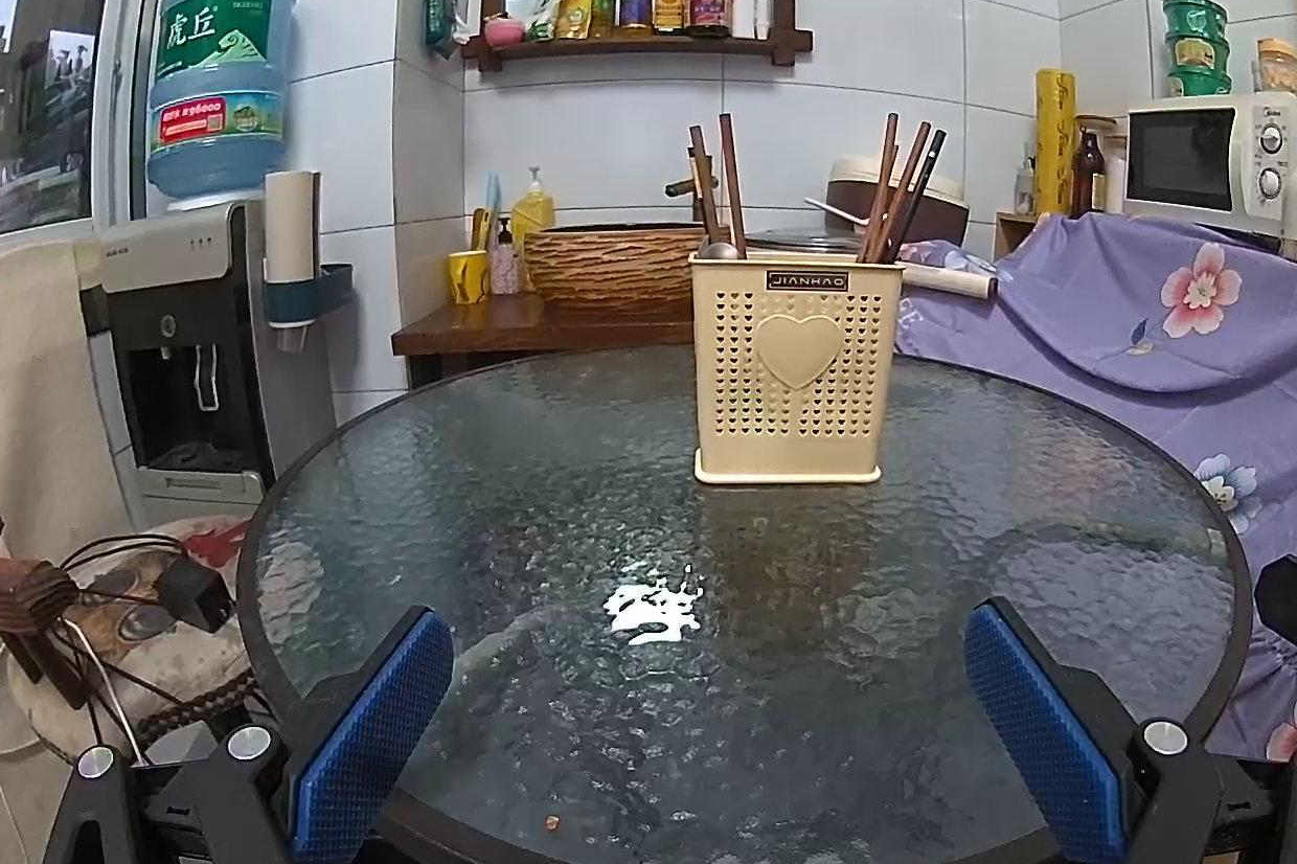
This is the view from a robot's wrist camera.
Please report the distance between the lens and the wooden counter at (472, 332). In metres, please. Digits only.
0.994
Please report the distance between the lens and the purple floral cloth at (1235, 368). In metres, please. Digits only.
0.648
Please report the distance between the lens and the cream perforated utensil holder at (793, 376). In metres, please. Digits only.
0.423
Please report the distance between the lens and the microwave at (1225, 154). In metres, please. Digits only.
0.750
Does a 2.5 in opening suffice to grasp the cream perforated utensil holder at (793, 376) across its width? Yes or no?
No.
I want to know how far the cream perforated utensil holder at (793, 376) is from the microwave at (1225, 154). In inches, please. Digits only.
38.2
